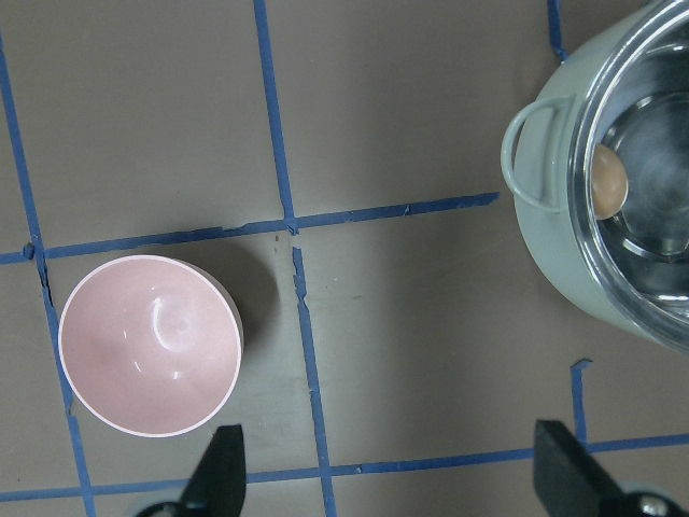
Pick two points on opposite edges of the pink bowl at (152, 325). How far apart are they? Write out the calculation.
True size ≈ 15.2 cm
Edges: (150, 255), (150, 436)
Size in the image = 436 - 255 = 181 px
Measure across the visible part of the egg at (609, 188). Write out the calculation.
True size ≈ 4.9 cm
Edges: (609, 149), (609, 217)
Size in the image = 217 - 149 = 68 px
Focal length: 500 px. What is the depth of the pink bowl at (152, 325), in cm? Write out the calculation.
Distance from the camera = focal length · true size / size in the image = 500 · 15.2 / 181 = 42.0 cm
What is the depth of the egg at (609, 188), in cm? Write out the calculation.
Distance from the camera = focal length · true size / size in the image = 500 · 4.9 / 68 = 36.0 cm
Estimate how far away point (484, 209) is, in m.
0.433
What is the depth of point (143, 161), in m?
0.445
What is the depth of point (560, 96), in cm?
32.0
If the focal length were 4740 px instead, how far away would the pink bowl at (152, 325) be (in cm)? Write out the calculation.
Distance from the camera = focal length · true size / size in the image = 4740 · 15.2 / 181 = 398.1 cm
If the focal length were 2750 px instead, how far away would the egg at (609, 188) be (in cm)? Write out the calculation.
Distance from the camera = focal length · true size / size in the image = 2750 · 4.9 / 68 = 198.2 cm
